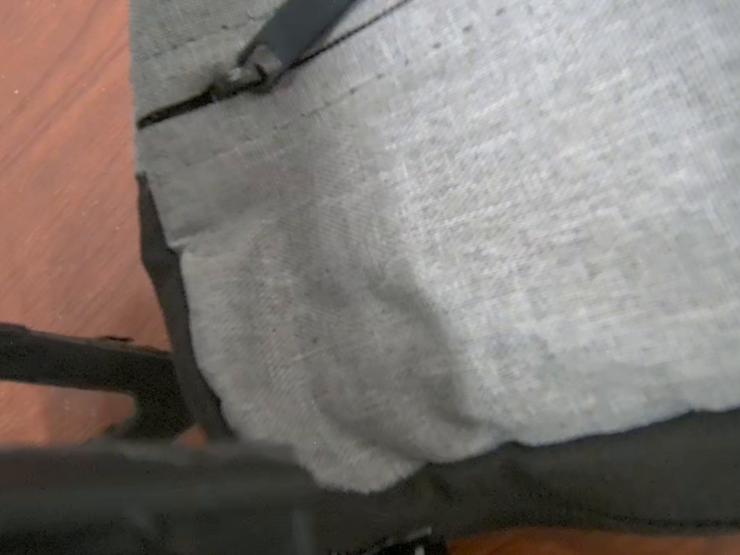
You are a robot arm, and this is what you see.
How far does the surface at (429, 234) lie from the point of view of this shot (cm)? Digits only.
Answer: 8.8
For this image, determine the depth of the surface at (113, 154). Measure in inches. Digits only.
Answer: 6.6
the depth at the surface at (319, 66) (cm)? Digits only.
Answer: 10.5
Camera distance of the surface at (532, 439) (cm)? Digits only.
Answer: 8.0
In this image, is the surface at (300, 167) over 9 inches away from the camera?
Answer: no
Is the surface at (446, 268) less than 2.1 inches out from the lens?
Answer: no
